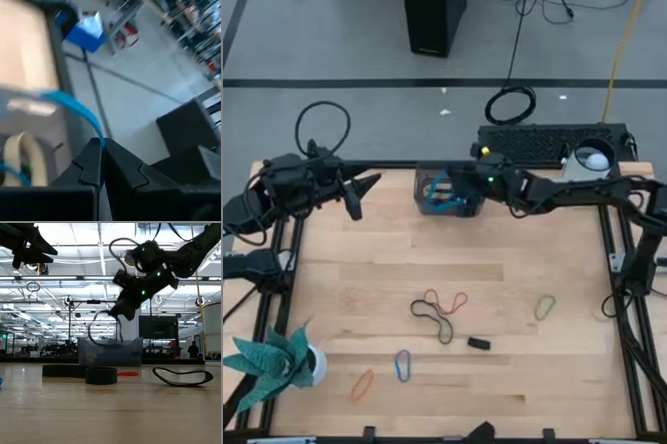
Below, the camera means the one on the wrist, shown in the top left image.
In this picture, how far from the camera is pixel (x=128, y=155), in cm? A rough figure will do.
8
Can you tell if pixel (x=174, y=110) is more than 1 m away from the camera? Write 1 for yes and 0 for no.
1
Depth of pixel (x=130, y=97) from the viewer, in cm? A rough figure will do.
247
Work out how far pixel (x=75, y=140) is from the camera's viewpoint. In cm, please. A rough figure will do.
28
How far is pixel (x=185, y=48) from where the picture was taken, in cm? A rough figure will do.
638
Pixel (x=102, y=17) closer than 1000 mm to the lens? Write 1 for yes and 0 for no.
0
